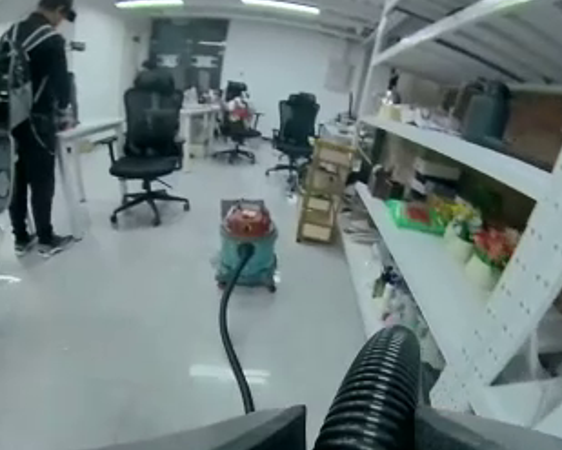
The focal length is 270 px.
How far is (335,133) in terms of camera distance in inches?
129.37

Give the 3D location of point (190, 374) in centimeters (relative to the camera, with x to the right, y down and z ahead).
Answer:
(-40.5, 59.3, 106.1)

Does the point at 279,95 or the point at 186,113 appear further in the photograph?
the point at 279,95

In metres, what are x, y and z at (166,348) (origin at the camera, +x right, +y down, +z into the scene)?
(-0.539, 0.528, 1.178)

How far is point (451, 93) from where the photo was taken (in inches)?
70.39

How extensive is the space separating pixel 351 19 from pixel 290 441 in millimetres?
6143

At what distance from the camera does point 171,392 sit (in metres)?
0.977

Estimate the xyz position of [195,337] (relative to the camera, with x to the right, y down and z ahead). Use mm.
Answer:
(-419, 507, 1248)

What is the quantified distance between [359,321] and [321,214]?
37.87 inches

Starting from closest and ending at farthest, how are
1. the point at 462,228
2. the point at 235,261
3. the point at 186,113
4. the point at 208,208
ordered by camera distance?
the point at 462,228, the point at 235,261, the point at 208,208, the point at 186,113

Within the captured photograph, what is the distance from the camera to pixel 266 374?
42.35 inches

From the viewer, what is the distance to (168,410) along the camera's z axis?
0.902 metres

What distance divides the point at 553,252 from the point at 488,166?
25.1 centimetres

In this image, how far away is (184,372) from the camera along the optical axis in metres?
1.067

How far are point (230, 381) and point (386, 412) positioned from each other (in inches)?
44.57

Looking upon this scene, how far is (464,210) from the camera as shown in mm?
960

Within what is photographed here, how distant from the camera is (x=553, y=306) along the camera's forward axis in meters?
0.674

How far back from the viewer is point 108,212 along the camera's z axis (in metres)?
2.440

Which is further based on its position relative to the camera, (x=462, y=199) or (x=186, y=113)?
(x=186, y=113)

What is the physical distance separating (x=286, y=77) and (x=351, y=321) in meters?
5.812

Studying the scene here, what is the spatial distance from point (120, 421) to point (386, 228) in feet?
4.252

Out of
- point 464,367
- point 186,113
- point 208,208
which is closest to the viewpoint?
point 464,367
